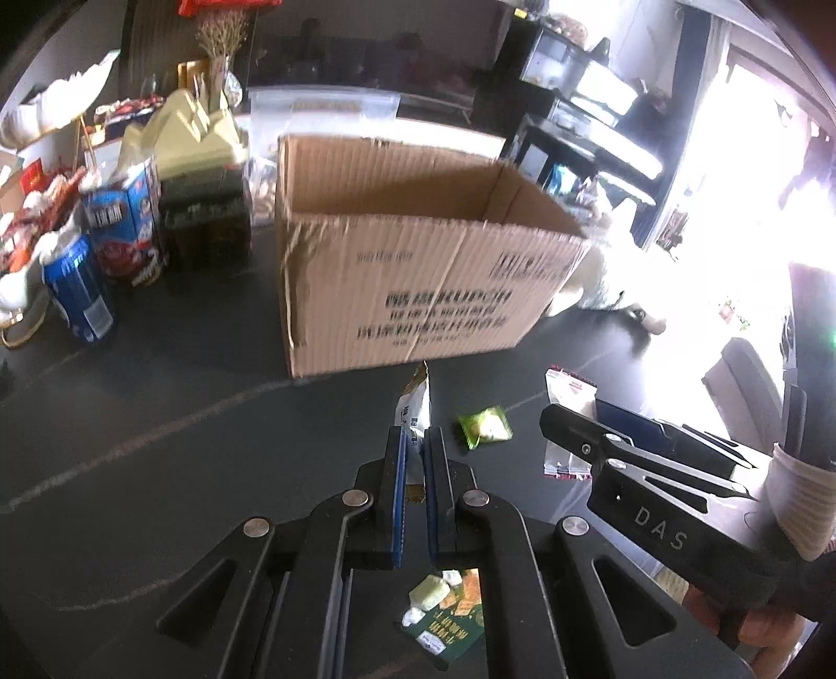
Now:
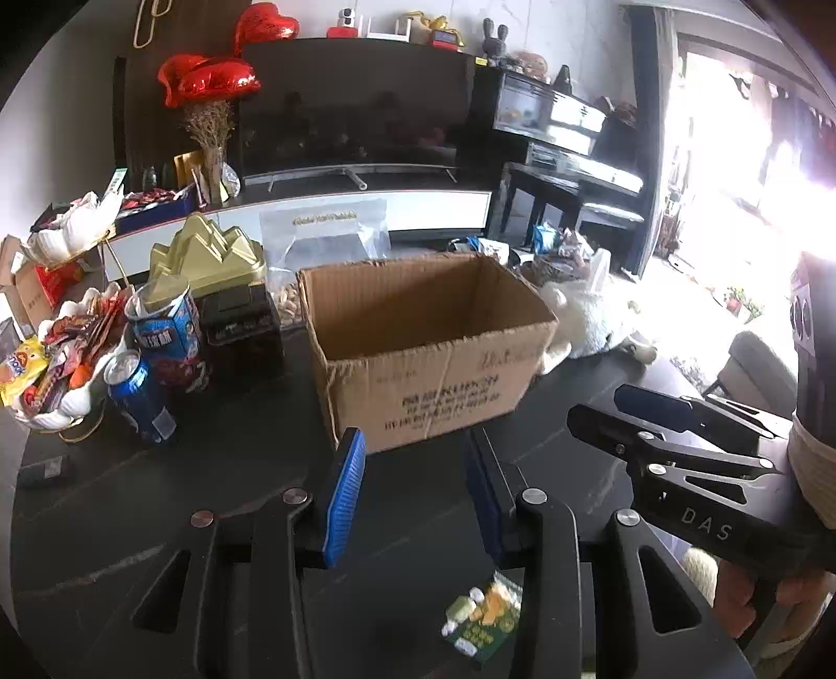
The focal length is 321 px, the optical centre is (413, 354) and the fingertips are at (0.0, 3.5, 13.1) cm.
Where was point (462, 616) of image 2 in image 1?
[431, 603]
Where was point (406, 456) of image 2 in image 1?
[379, 379]
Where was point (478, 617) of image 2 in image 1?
[451, 605]
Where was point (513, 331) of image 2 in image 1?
[542, 234]
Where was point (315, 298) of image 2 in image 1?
[297, 171]
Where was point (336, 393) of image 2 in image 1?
[297, 266]
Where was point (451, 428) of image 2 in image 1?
[439, 353]
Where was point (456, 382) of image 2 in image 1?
[461, 287]
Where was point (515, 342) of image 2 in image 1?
[542, 250]
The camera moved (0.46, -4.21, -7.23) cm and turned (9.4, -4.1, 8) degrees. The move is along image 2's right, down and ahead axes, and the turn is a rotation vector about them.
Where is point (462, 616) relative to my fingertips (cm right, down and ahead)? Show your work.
Same point in image 1: (431, 603)
Lens distortion: too large to triangulate
Depth by eye ≈ 20.4 cm
Right of the camera ≈ 4.2 cm
Down from the camera ≈ 22.3 cm
From the fingertips = (right, down, depth) - fingertips = (4.2, 22.3, 20.4) - (0.0, 3.5, 13.1) = (4.2, 18.8, 7.3) cm
Would the fingertips close on that exact spot? no
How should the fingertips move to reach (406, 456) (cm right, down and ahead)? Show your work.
Same point in image 1: (379, 379)
Lens distortion: too large to triangulate
Depth by eye ≈ 34.0 cm
Right of the camera ≈ -0.8 cm
Down from the camera ≈ 11.1 cm
From the fingertips = (right, down, depth) - fingertips = (-0.8, 11.1, 34.0) - (0.0, 3.5, 13.1) = (-0.8, 7.6, 20.9) cm
Would the fingertips close on that exact spot? no
